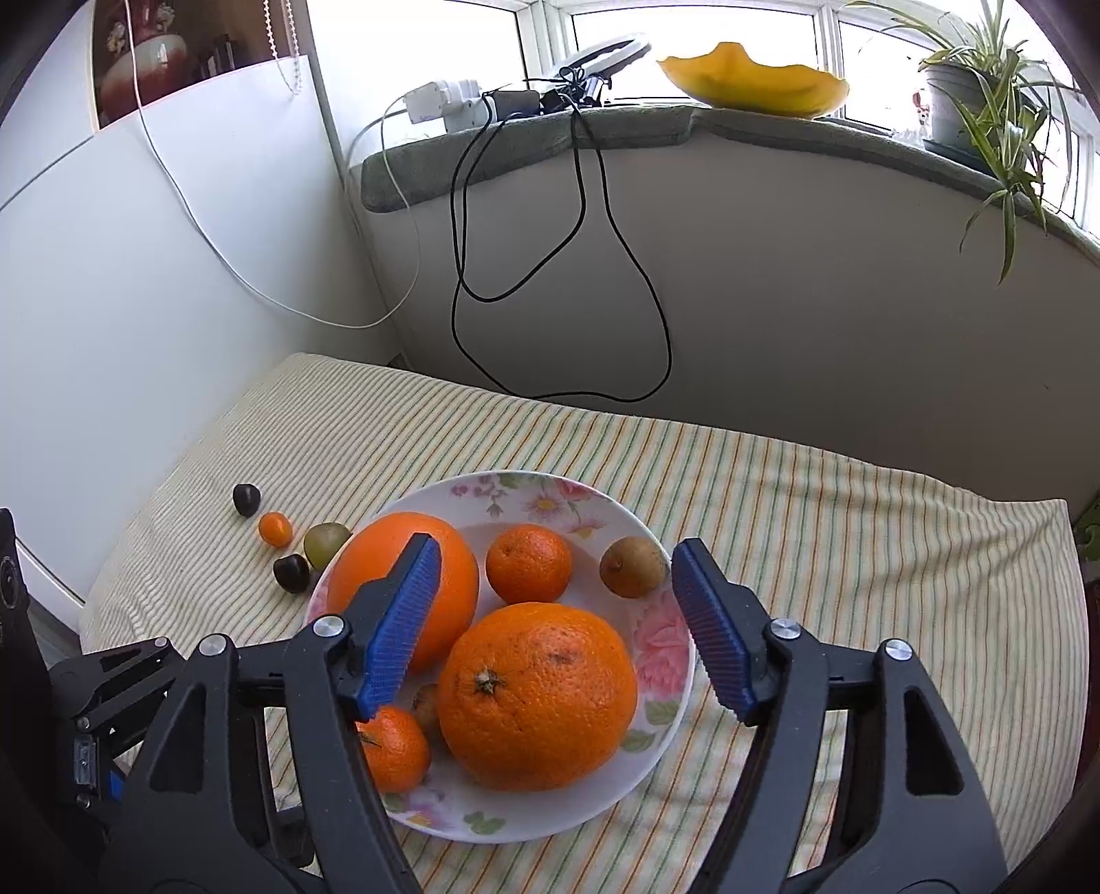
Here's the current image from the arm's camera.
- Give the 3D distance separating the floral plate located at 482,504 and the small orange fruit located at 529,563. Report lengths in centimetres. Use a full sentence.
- Going straight from the floral plate located at 482,504 to the small orange fruit located at 529,563 covers 5.5 centimetres.
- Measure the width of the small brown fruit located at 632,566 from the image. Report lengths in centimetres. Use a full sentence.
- The breadth of the small brown fruit located at 632,566 is about 2.7 centimetres.
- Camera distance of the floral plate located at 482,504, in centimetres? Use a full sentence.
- The camera sees the floral plate located at 482,504 at a depth of 21.7 centimetres.
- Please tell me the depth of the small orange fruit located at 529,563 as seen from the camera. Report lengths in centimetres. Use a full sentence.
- The small orange fruit located at 529,563 appears at a camera distance of 17.2 centimetres.
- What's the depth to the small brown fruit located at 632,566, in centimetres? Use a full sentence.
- Looking through the camera, the small brown fruit located at 632,566 is about 16.3 centimetres away.
